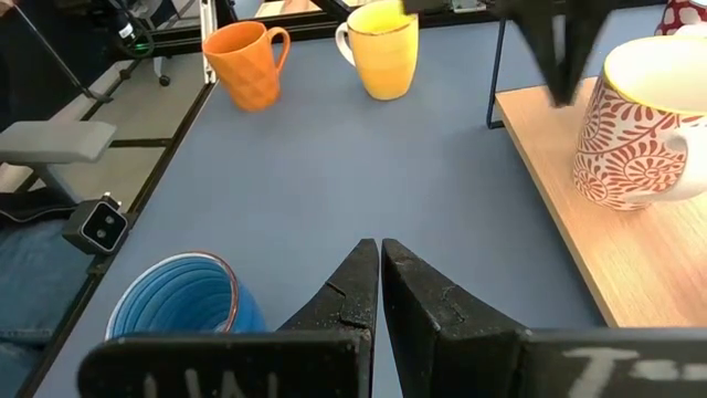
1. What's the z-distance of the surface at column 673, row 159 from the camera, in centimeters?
It's 22.2 centimeters away.
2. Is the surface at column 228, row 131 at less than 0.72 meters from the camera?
yep
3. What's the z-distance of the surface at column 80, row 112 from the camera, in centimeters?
About 245.9 centimeters from the camera.
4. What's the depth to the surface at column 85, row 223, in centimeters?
36.6 centimeters.
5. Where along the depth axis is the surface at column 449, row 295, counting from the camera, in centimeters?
7.2 centimeters, roughly.
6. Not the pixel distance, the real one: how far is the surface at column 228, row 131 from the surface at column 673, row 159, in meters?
That's roughly 0.483 meters.
